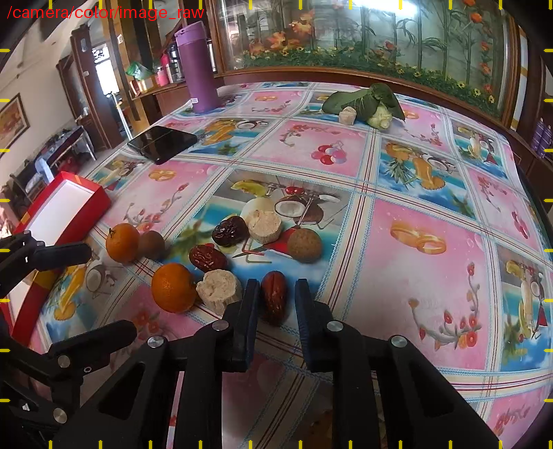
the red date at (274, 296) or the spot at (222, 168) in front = red date at (274, 296)
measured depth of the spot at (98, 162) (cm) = 234.9
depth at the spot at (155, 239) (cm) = 14.6
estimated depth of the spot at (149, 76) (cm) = 124.5
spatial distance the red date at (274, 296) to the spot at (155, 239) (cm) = 10.1
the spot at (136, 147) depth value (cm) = 30.1
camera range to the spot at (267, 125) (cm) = 30.1
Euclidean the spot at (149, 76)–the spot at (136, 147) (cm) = 174.6
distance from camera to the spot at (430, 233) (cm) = 14.5
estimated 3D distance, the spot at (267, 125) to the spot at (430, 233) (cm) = 26.9
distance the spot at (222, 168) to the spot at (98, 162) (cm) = 357.3
